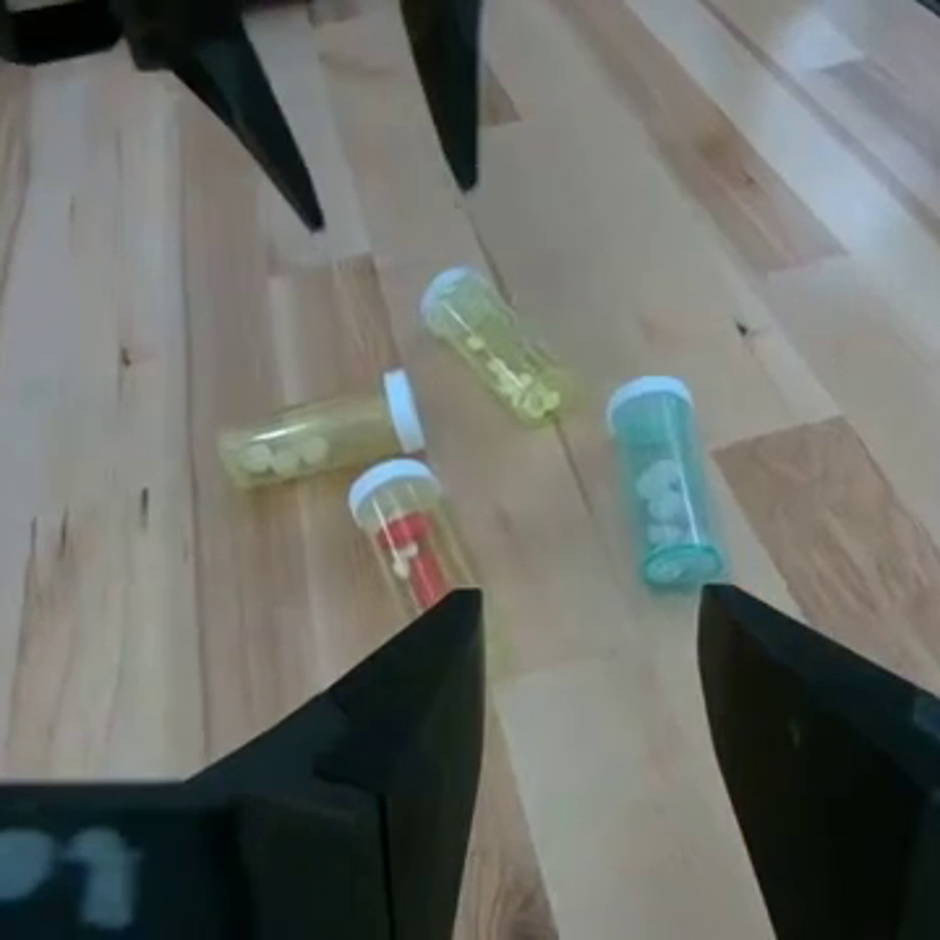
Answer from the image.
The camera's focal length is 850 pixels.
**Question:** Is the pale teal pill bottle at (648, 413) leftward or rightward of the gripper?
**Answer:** Right, no doubt.

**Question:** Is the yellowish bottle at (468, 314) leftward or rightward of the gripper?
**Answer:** Left, no doubt.

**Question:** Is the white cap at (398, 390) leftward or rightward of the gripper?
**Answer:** Left, no doubt.

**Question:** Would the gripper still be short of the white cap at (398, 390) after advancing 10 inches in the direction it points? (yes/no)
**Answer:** no

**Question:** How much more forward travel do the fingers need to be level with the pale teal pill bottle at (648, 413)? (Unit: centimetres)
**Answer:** About 15.0 centimetres along the axis.

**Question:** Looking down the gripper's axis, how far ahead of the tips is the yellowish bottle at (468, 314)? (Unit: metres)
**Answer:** About 0.206 metres, forward only.

